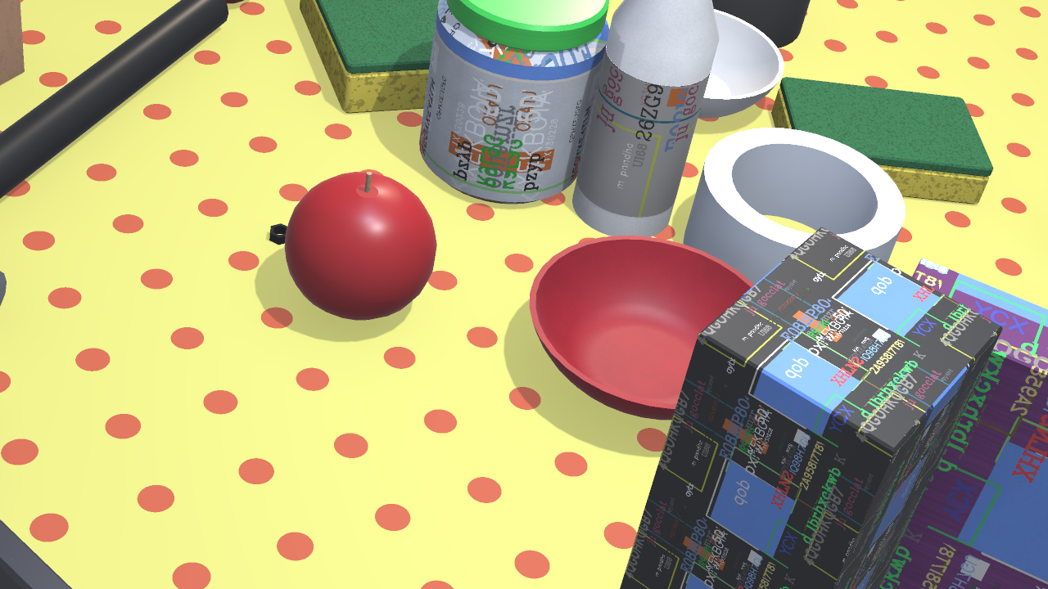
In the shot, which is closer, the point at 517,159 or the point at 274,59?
the point at 517,159

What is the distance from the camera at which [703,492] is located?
1.669ft

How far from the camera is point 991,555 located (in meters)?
0.577

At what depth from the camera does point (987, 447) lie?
0.552m

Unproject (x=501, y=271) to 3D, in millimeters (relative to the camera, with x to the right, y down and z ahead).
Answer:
(-11, -12, 782)

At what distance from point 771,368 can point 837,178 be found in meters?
0.377

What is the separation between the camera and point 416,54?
0.860 meters

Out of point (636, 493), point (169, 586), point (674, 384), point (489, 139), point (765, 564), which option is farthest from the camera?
point (489, 139)

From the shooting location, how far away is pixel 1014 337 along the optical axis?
1.759 feet

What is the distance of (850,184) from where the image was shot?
821 mm

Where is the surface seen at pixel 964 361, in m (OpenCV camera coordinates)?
(0.137, 0.021, 0.486)

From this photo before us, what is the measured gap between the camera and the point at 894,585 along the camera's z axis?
0.607 metres

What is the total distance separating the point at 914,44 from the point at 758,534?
1.979 ft

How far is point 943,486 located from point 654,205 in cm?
27.8

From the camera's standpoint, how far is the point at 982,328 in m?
0.500

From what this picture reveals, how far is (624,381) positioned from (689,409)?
23.4cm

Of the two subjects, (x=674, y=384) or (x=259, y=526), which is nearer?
(x=259, y=526)
